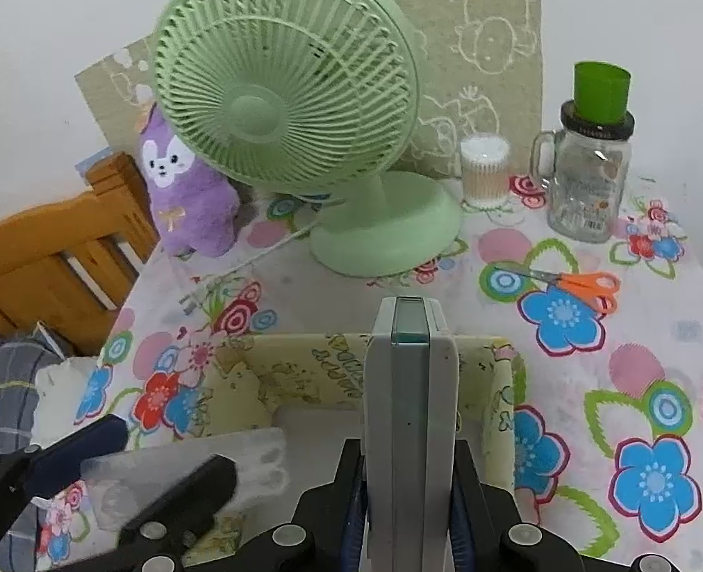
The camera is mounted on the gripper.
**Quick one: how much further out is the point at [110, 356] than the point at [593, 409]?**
Just about 183 millimeters.

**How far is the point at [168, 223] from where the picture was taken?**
That's 513 millimeters.

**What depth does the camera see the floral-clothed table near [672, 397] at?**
Its depth is about 269 millimeters.

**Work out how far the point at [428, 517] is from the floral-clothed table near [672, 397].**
They're about 305 millimeters apart.

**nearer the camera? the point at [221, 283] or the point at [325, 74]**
The nearer one is the point at [325, 74].

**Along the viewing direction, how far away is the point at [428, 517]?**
Looks like 89 millimeters.

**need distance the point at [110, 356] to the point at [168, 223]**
Around 181 millimeters, point to point.

